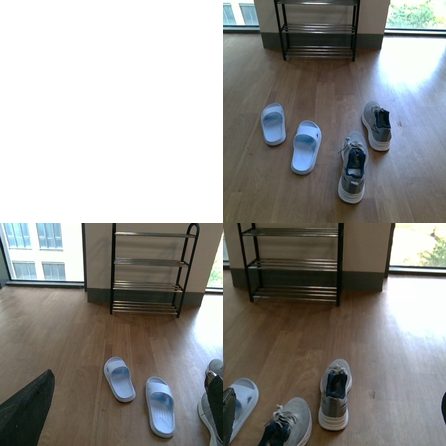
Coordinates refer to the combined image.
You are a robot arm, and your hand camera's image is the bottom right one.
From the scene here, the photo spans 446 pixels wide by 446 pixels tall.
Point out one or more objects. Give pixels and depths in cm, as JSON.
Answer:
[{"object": "sneakers", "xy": [278, 441], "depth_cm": 53.3}]

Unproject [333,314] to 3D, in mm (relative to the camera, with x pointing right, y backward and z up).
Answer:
(-5, -1279, 101)

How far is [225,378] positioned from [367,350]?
1.791ft

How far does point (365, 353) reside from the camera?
0.99 meters

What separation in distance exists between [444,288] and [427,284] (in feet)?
0.36

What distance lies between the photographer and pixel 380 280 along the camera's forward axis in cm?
155.0

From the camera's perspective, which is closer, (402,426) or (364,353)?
(402,426)

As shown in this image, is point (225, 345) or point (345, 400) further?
point (225, 345)

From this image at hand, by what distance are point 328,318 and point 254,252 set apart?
0.66 m

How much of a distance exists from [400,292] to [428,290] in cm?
18.9

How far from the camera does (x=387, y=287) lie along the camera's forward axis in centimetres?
163.6

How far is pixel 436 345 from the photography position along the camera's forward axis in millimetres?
1066

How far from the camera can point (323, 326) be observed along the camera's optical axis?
3.819ft

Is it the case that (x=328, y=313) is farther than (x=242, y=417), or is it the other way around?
(x=328, y=313)

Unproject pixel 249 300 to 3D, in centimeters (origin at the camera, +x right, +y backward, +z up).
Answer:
(-48.5, -139.4, 19.2)

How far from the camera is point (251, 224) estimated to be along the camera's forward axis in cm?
137.7

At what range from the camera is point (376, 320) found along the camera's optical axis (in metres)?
1.24

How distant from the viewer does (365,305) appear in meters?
1.38
